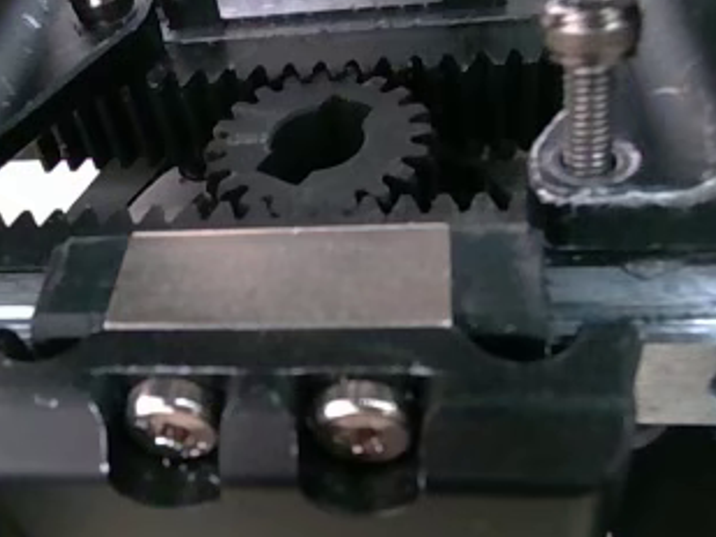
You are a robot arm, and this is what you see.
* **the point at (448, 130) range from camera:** 7.6 cm
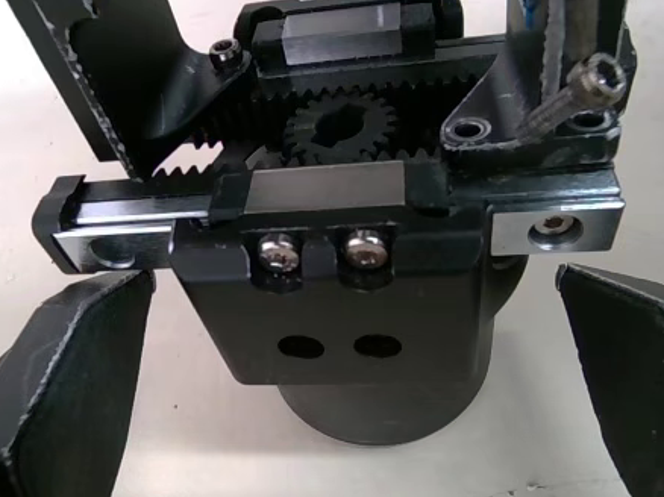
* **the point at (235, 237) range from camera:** 6.9 cm
